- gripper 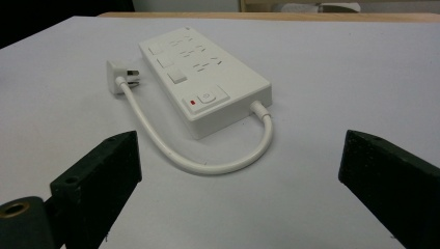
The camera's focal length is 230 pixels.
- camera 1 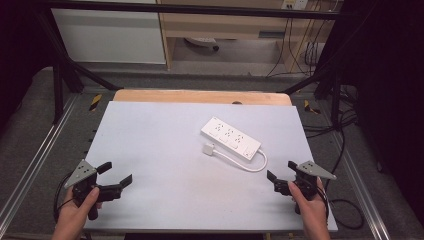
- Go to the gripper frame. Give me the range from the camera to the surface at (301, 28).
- The distance from the camera to the surface at (301, 28) is 34.5 centimetres.
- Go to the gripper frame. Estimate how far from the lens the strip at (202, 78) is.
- Looking through the camera, the strip at (202, 78) is about 23.5 centimetres away.
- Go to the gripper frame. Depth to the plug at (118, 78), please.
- Seen from the camera, the plug at (118, 78) lies at a depth of 26.0 centimetres.
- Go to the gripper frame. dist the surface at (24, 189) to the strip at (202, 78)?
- The real-world distance between the surface at (24, 189) and the strip at (202, 78) is approximately 18.8 centimetres.
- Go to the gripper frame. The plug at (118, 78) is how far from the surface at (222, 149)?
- The 3D distance between the surface at (222, 149) and the plug at (118, 78) comes to 15.6 centimetres.
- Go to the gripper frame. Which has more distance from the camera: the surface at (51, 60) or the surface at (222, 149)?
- Between the surface at (51, 60) and the surface at (222, 149), the one that lies farther from the camera is the surface at (51, 60).
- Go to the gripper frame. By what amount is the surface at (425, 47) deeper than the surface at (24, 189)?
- The additional distance from the camera to the surface at (425, 47), beyond the surface at (24, 189), is 6.7 centimetres.
